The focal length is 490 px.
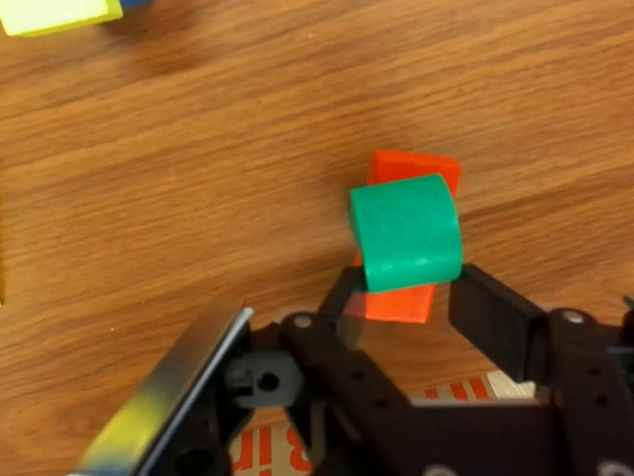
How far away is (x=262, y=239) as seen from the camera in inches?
9.02

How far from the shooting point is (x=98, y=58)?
200 millimetres

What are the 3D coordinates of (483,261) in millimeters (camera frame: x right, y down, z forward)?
(80, 11, 233)

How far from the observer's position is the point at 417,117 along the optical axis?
20.8 cm

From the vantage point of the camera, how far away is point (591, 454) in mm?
69

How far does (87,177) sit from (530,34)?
197mm

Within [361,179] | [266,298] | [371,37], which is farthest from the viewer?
[266,298]

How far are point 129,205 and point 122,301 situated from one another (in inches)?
1.98

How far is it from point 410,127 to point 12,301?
0.206 m

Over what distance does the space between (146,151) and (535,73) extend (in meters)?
0.168

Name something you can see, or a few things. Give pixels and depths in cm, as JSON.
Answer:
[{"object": "green block", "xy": [407, 231], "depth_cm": 14.9}, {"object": "orange block", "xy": [400, 305], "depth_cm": 18.3}]

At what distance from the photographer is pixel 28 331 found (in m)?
0.248

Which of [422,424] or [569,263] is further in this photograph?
[569,263]

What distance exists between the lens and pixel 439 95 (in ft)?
0.671

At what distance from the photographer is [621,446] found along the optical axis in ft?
0.233

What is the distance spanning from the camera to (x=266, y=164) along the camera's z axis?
216mm

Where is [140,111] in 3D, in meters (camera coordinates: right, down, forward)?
(-0.074, -0.053, 0.207)

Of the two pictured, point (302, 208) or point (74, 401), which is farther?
point (74, 401)
